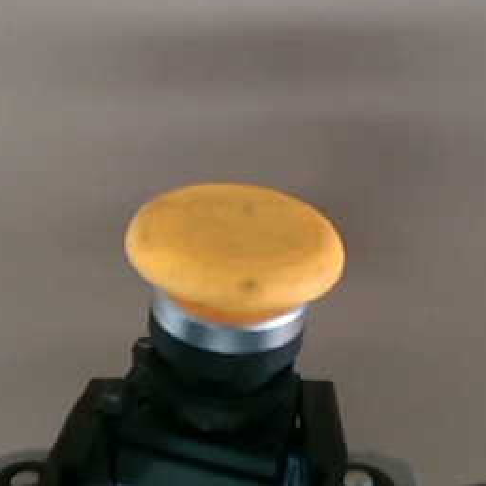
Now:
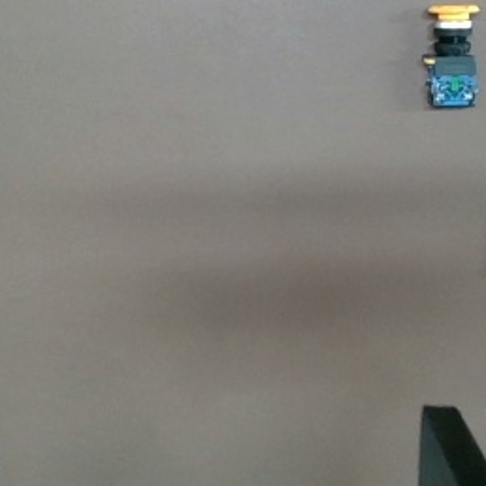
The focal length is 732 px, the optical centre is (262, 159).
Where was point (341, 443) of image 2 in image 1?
out of view
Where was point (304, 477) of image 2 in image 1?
out of view
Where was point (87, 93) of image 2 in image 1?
[57, 248]
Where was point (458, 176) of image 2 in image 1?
out of view
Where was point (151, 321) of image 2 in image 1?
out of view
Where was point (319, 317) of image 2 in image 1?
out of view
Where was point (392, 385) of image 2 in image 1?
out of view
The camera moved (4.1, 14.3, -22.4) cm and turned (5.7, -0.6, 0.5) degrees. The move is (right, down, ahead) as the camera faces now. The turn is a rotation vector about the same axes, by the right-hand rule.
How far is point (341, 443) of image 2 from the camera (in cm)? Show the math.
In image 1: out of view, so can't triangulate
Estimated depth ≈ 65.2 cm
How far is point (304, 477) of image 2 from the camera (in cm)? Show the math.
In image 1: out of view, so can't triangulate
Estimated depth ≈ 65.9 cm
